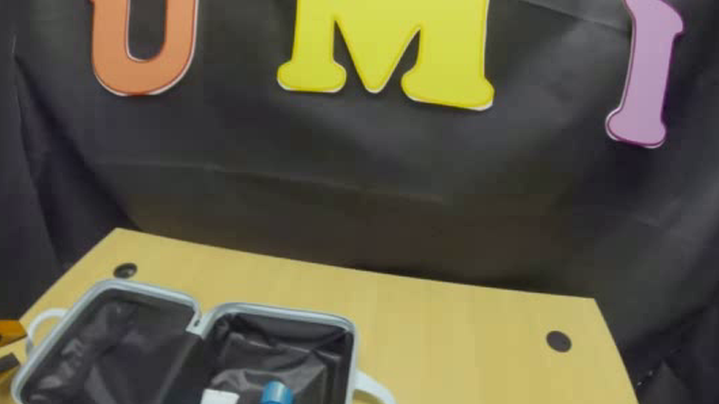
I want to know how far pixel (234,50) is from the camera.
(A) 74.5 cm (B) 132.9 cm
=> (A)
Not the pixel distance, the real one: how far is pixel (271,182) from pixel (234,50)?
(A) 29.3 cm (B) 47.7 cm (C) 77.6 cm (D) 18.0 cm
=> (A)
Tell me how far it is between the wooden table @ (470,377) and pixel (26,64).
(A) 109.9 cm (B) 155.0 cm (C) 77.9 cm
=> (A)
